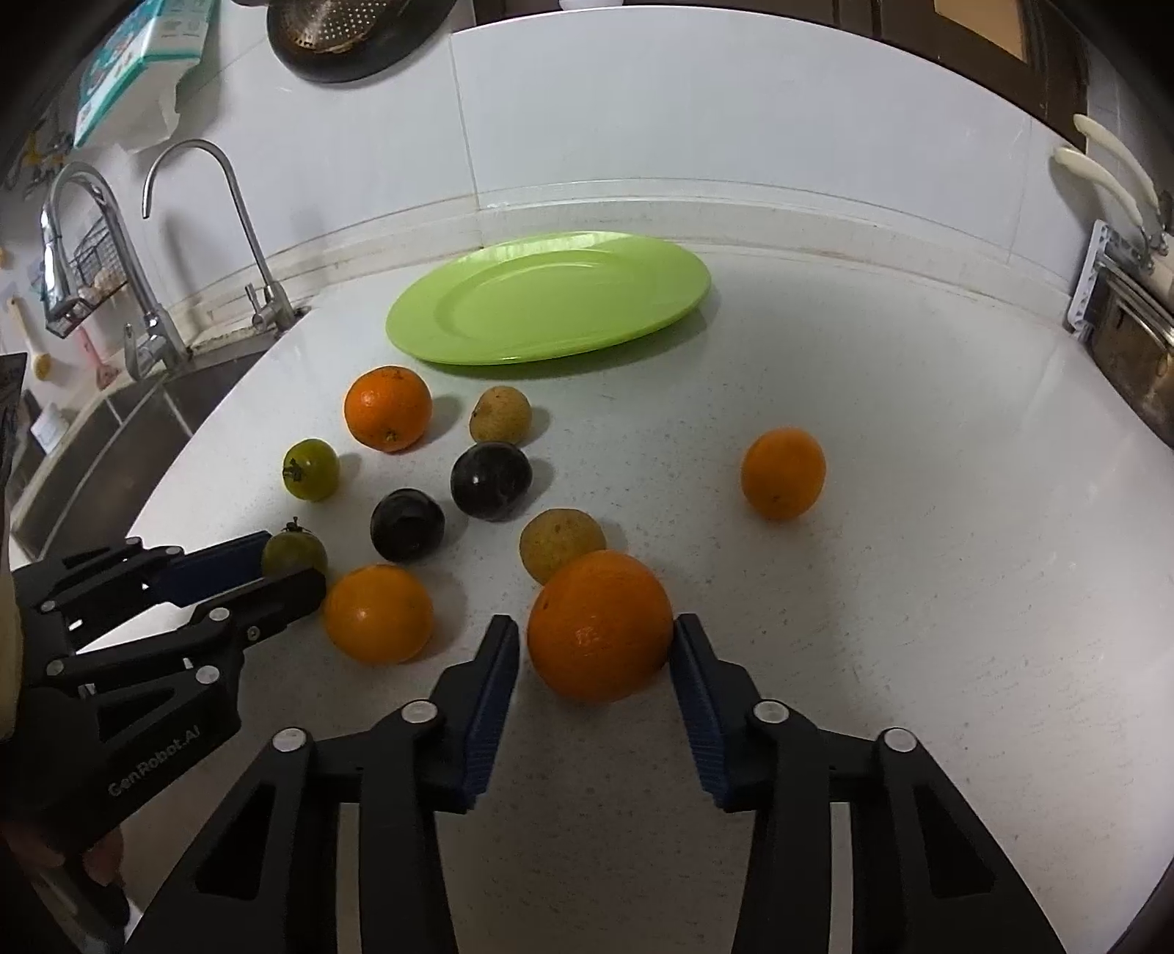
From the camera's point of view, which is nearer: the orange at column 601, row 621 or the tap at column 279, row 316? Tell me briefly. The orange is nearer the lens.
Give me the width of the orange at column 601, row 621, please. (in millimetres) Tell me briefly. Looks like 35mm.
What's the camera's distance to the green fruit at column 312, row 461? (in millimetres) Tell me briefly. Roughly 173mm.
